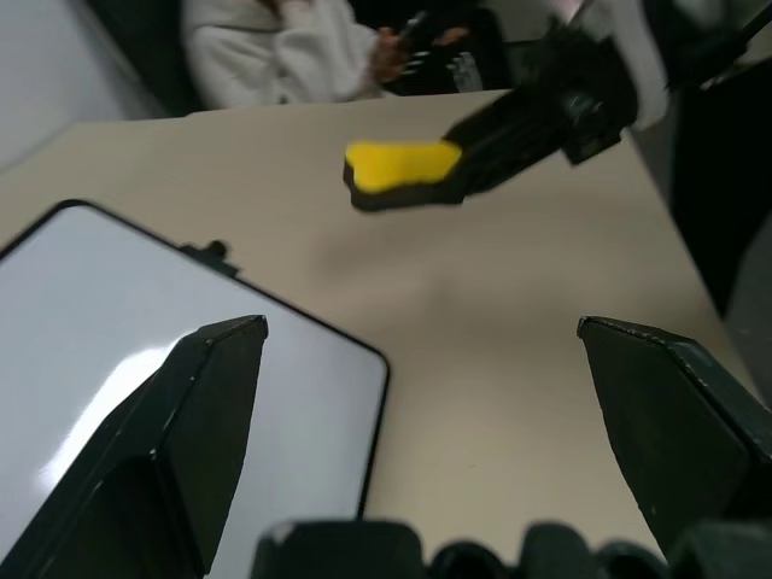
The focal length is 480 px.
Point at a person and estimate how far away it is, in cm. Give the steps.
Location: (291, 50)
Opposite edges: (186, 54), (392, 54)
Size in pixels = 392 - 186 = 206 px
True size ~ 36.3 cm
Depth = focal length * true size / size in pixels = 480 * 36.3 / 206 = 84.6 cm
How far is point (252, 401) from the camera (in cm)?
9.6
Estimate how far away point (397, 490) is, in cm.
22.9
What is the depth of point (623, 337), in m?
0.088
